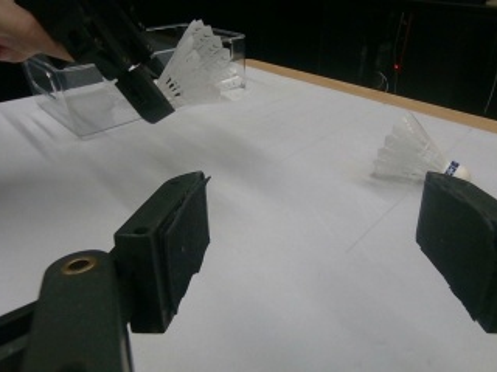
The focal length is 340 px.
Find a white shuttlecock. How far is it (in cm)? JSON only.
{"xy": [199, 79], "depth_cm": 26.0}
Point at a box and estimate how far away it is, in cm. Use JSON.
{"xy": [83, 99], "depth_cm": 35.7}
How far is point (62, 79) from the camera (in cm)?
33.6
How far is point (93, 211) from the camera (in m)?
0.270
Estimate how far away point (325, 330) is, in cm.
18.6
